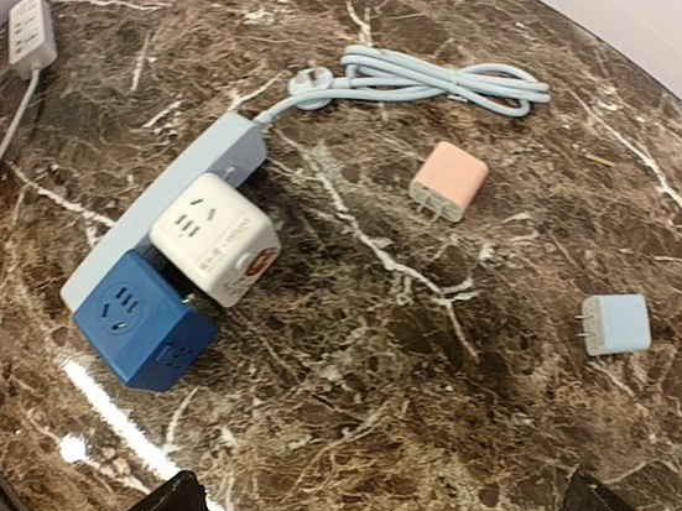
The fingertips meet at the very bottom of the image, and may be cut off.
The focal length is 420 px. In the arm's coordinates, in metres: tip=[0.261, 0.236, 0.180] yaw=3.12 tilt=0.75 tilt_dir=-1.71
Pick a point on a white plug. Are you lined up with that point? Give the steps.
White plug: at (213, 231)
Going straight down, the gripper lands at: (359, 447)
Gap right in the image ≈ -0.088 m
Gap up in the image ≈ 0.120 m
Image right, in the arm's axes = (cos(yaw), sin(yaw)) = (cos(3.12), sin(3.12)) = (-1.000, 0.022)
Image up, in the arm's axes = (-sin(yaw), cos(yaw)) = (-0.022, -1.000)
Move = gap right × image right + gap up × image up = -0.088 × (-1.000, 0.022) + 0.120 × (-0.022, -1.000) = (0.085, -0.122) m
Goal = tip + move = (0.261, 0.236) + (0.085, -0.122) = (0.346, 0.114) m
Length of the move = √(0.085² + (-0.122)²) = 0.149 m
Lined up (within 0.02 m)? 0.149 ≥ 0.02, so no
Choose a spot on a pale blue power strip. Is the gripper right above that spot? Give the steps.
Pale blue power strip: at (229, 150)
Going straight down, the gripper lands at: (359, 447)
Gap right in the image ≈ -0.090 m
Gap up in the image ≈ 0.186 m
Image right, in the arm's axes = (cos(yaw), sin(yaw)) = (cos(3.12), sin(3.12)) = (-1.000, 0.022)
Image up, in the arm's axes = (-sin(yaw), cos(yaw)) = (-0.022, -1.000)
Move = gap right × image right + gap up × image up = -0.090 × (-1.000, 0.022) + 0.186 × (-0.022, -1.000) = (0.086, -0.188) m
Goal = tip + move = (0.261, 0.236) + (0.086, -0.188) = (0.347, 0.048) m
Length of the move = √(0.086² + (-0.188)²) = 0.207 m
Lined up (within 0.02 m)? 0.207 ≥ 0.02, so no
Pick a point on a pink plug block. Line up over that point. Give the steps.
Pink plug block: at (449, 178)
Going straight down, the gripper lands at: (359, 447)
Gap right in the image ≈ 0.060 m
Gap up in the image ≈ 0.176 m
Image right, in the arm's axes = (cos(yaw), sin(yaw)) = (cos(3.12), sin(3.12)) = (-1.000, 0.022)
Image up, in the arm's axes = (-sin(yaw), cos(yaw)) = (-0.022, -1.000)
Move = gap right × image right + gap up × image up = 0.060 × (-1.000, 0.022) + 0.176 × (-0.022, -1.000) = (-0.064, -0.175) m
Goal = tip + move = (0.261, 0.236) + (-0.064, -0.175) = (0.197, 0.061) m
Length of the move = √((-0.064)² + (-0.175)²) = 0.186 m
Already lined up (within 0.02 m)? 0.186 ≥ 0.02, so no
